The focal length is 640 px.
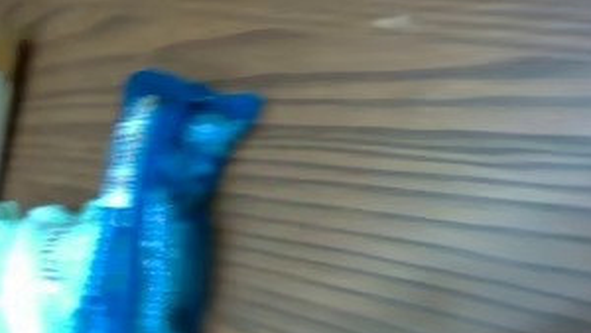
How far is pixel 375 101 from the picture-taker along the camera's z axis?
250 millimetres

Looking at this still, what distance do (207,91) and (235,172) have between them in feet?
0.119

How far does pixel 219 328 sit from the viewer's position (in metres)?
0.262

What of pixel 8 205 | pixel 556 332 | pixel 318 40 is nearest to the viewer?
pixel 556 332

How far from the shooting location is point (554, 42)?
0.229 metres

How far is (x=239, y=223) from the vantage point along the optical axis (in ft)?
0.870

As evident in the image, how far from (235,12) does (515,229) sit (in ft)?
0.463

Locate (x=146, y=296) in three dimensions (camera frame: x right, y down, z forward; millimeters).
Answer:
(-56, 49, 234)

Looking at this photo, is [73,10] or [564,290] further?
[73,10]

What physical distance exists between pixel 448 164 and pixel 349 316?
0.064 m

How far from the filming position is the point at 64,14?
0.323m

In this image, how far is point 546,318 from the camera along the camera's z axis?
21.8 centimetres

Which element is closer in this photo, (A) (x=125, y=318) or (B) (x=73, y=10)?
(A) (x=125, y=318)

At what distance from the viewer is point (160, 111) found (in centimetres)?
24.7

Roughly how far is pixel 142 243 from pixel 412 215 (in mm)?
98

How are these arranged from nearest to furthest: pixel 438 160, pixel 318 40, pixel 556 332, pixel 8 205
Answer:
pixel 556 332, pixel 438 160, pixel 318 40, pixel 8 205

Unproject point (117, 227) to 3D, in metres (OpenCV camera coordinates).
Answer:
(-0.069, 0.024, 0.240)

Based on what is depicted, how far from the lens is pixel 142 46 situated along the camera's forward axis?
298 mm

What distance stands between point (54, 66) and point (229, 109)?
0.119 meters

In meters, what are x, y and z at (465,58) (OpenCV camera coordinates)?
(0.057, -0.037, 0.239)

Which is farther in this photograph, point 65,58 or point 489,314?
point 65,58

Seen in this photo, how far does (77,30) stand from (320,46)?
0.440 feet

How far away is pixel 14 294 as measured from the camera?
26.9 centimetres
